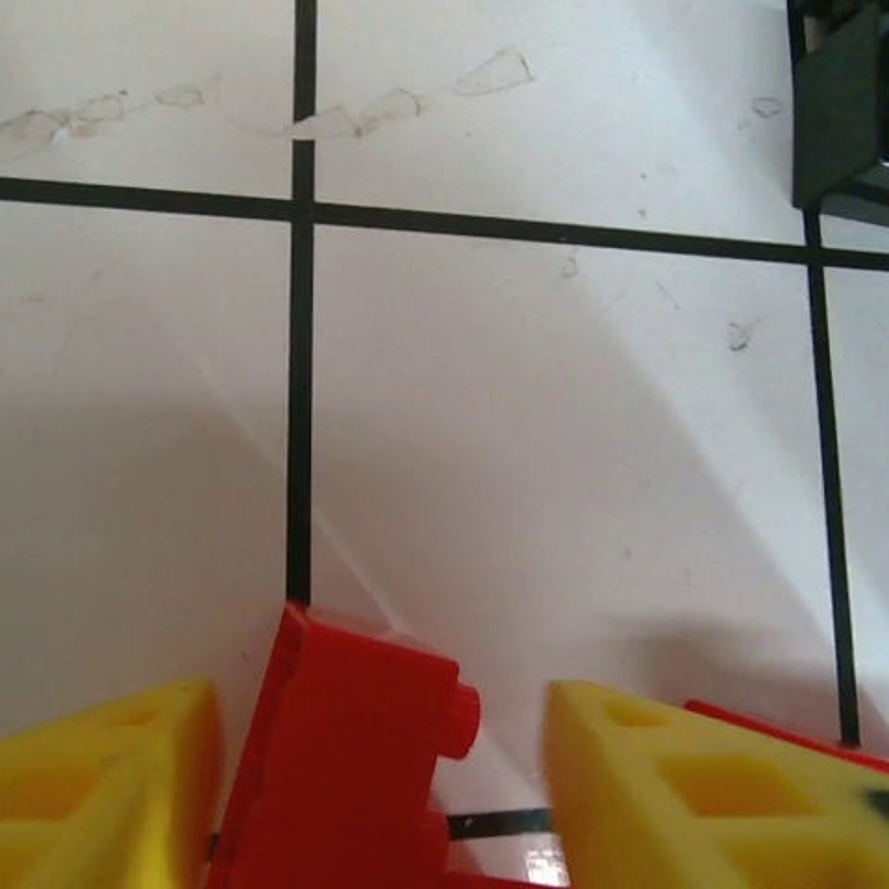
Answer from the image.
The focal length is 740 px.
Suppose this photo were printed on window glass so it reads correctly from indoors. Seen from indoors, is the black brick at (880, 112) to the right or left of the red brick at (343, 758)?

Right.

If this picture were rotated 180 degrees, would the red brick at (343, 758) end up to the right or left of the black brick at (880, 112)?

Right.

